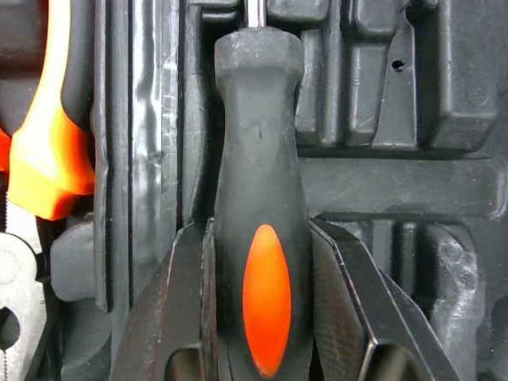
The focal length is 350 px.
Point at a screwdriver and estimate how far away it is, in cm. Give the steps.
Pixel: (257, 178)
Opposite edges: (213, 222), (308, 219)
Size in pixels = √((308 − 213)² + (222 − 219)²) = 95 px
True size ≈ 2.4 cm
Depth = focal length × true size ÷ size in pixels = 350 × 2.4 ÷ 95 = 8.8 cm
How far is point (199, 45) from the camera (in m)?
0.097
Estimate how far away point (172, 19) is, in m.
0.094
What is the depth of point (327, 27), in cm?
9.8
